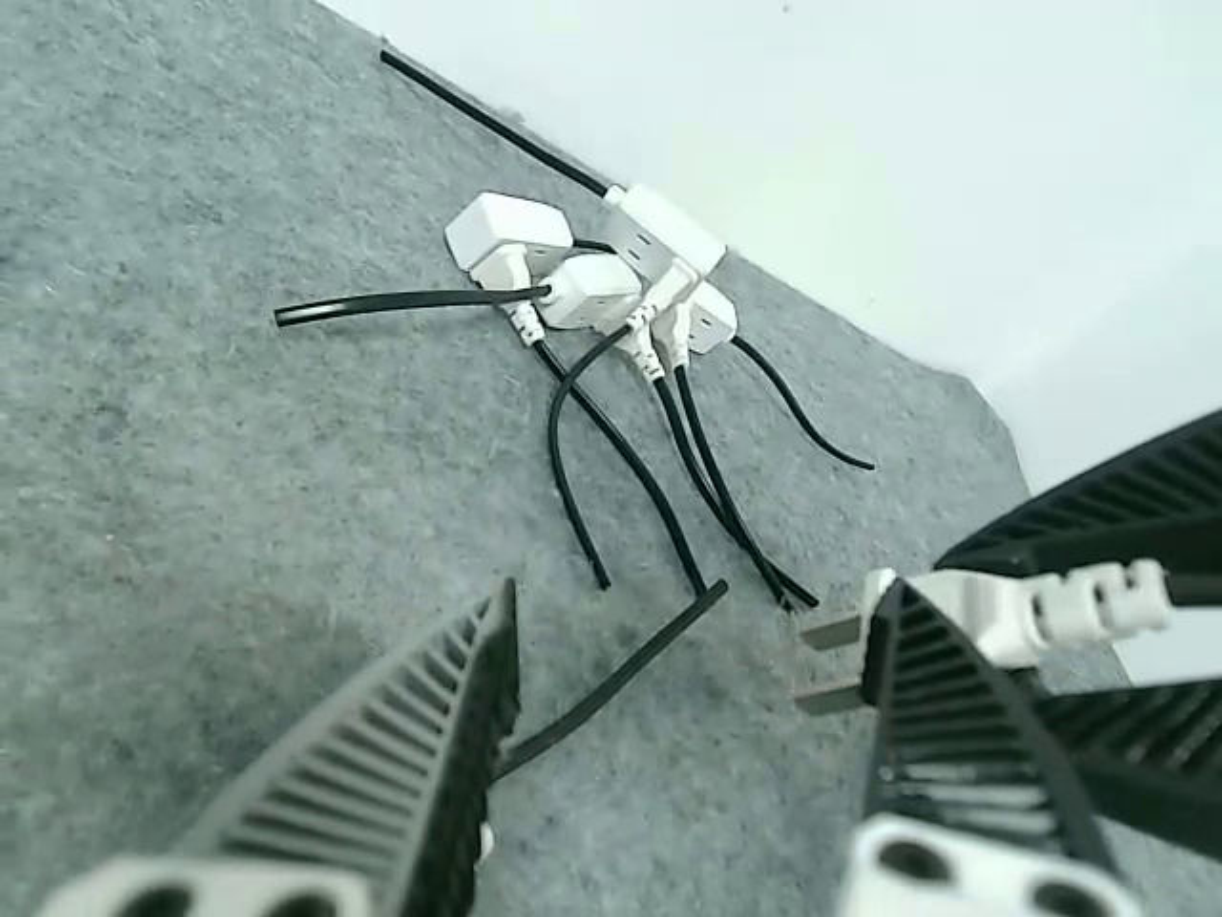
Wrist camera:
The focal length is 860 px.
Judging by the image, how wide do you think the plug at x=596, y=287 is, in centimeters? 3.3 centimeters
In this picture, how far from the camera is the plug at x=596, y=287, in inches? 14.3 inches
